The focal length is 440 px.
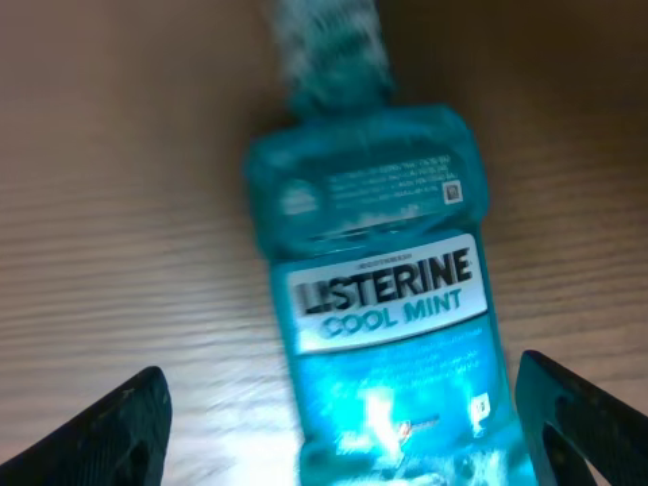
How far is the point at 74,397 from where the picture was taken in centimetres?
16.5

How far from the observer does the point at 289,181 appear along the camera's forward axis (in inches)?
5.12

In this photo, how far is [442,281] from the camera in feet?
0.43

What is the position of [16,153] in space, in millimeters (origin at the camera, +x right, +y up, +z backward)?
(-112, 33, -160)

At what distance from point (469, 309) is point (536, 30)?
0.11m

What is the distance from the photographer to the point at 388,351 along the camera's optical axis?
0.13 m

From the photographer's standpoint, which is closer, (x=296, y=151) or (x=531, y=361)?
(x=531, y=361)

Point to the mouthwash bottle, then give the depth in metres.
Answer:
[369,270], 0.128 metres

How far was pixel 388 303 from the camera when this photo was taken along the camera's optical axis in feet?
0.42

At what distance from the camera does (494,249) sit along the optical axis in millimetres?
164

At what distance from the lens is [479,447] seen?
5.20 inches

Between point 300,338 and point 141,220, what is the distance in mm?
77

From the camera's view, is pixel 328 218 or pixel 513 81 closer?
pixel 328 218

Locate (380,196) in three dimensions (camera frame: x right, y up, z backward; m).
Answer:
(0.017, 0.014, -0.129)

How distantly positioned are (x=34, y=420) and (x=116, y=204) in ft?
0.29

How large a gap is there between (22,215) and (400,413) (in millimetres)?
150

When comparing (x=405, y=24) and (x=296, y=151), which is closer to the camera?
(x=296, y=151)

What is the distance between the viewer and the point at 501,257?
164 millimetres
